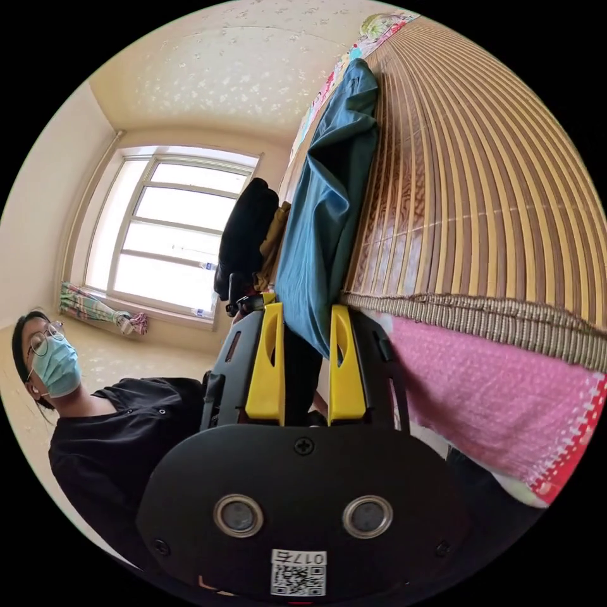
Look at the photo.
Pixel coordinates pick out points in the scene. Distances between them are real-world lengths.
What is the distance between the spot at pixel 191,328 and the spot at pixel 173,251, measured point to point? Use a full sentence.
The spot at pixel 173,251 lies at a distance from the spot at pixel 191,328 of about 3.4 ft.

How much distance lies between the spot at pixel 251,247 and the spot at pixel 177,178, point to point? Use a full sentence.
The Euclidean distance from the spot at pixel 251,247 to the spot at pixel 177,178 measures 8.0 ft.

Please tell me the depth of the spot at pixel 186,179 as seen from the camera. Use a full sentence.
From where the picture was taken, the spot at pixel 186,179 is about 5.6 ft away.

Report the depth value at the spot at pixel 191,328. Use a full sentence.
Looking through the camera, the spot at pixel 191,328 is about 6.3 ft away.

